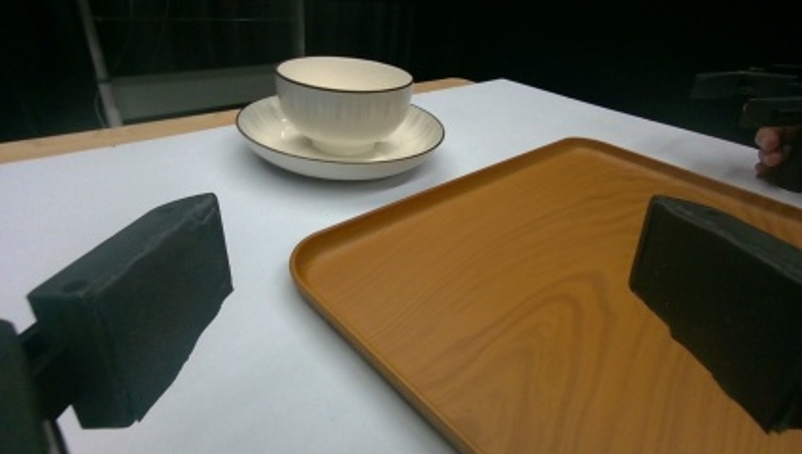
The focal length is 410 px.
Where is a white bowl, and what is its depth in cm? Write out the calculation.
Pixel: (343, 95)
Endpoints: (282, 105), (407, 105)
Size in the image = 407 − 282 = 125 px
True size ≈ 9.8 cm
Distance = focal length × true size ÷ size in the image = 410 × 9.8 ÷ 125 = 32.1 cm
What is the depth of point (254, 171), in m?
0.333
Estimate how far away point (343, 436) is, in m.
0.155
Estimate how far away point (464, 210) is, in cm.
30.6
